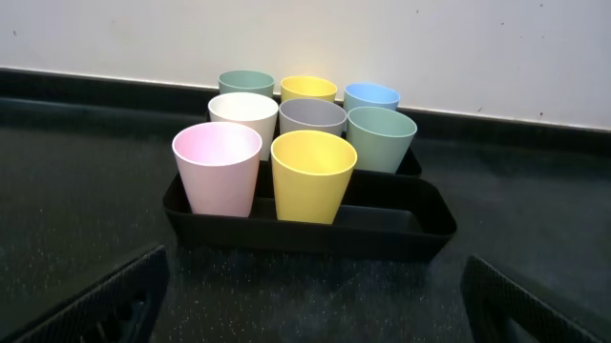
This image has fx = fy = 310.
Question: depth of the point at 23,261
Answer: 25.0 cm

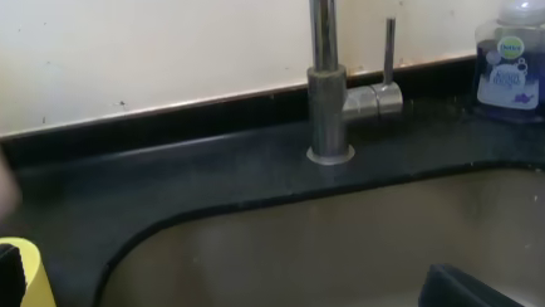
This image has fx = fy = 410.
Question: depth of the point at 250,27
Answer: 46.2 cm

